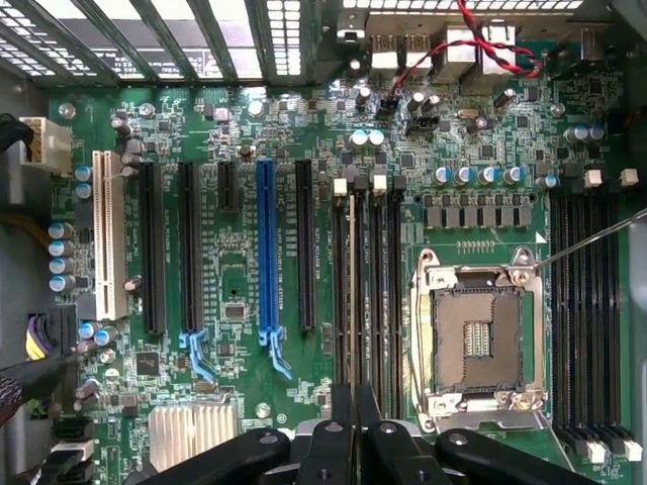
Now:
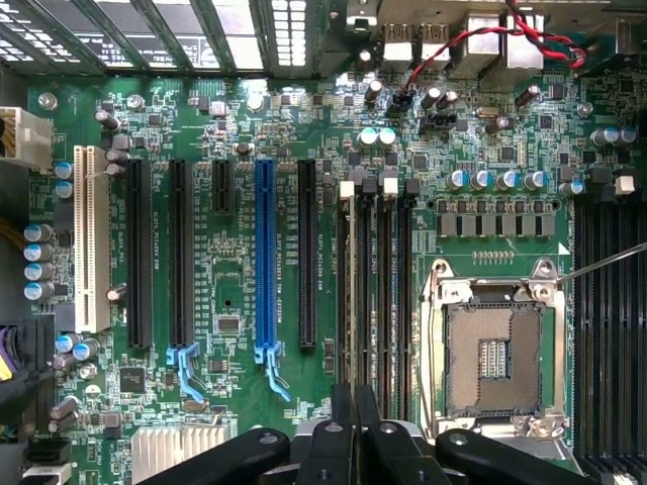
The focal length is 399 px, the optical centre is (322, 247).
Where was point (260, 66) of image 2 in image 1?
[259, 75]
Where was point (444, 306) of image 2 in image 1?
[431, 292]
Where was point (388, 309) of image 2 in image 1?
[380, 295]
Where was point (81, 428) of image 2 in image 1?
[102, 408]
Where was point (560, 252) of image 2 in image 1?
[537, 240]
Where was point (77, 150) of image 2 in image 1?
[95, 154]
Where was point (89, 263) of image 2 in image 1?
[108, 257]
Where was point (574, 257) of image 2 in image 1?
[550, 245]
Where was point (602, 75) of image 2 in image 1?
[572, 78]
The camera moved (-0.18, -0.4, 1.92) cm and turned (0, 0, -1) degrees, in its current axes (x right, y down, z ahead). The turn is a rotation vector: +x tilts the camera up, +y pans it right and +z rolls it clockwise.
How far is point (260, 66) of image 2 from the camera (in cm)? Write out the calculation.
Match in image 1: (259, 75)
Lens distortion: small
Without the rotation = (259, 75) rotated by (0, 0, 1) degrees = (262, 74)
Shift in y = 74 - 66 = 8 px, too small to triangulate
Depth by eye ≈ 18.8 cm
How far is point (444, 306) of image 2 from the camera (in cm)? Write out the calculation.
Match in image 1: (431, 292)
Lens distortion: small
Without the rotation = (431, 292) rotated by (0, 0, 1) degrees = (430, 294)
Shift in x = 430 - 444 = -14 px
Pixels from centre = 430 - 322 = 108 px
Depth = (focal length · move right - pixels from centre · move ahead) / shift = (399 · (-0.18) - 108 · 1.92) / (-14) = (-71.82 - 207.36) / (-14) = -279.18 / (-14) = 19.9 cm
